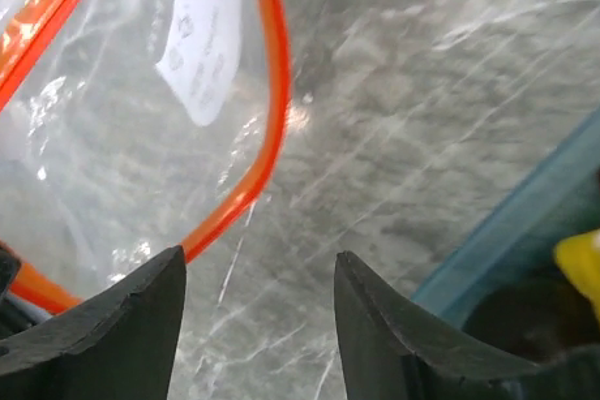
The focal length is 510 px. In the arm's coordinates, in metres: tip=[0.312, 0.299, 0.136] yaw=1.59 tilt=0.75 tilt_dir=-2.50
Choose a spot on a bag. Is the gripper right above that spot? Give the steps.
Bag: pixel (115, 129)
Going straight down, the gripper lands at: (387, 172)
Error right in the picture ≈ -0.179 m
Error up in the picture ≈ 0.009 m
Picture right, in the arm's axes = (cos(yaw), sin(yaw)) = (cos(1.59), sin(1.59)) = (-0.019, 1.000)
Picture up, in the arm's axes = (-sin(yaw), cos(yaw)) = (-1.000, -0.019)
Move = error right × picture right + error up × picture up = -0.179 × (-0.019, 1.000) + 0.009 × (-1.000, -0.019) = (-0.006, -0.179) m
Goal = tip + move = (0.312, 0.299) + (-0.006, -0.179) = (0.306, 0.120) m
Distance to move = √((-0.006)² + (-0.179)²) = 0.179 m
Lined up (within 0.02 m)? 0.179 ≥ 0.02, so no
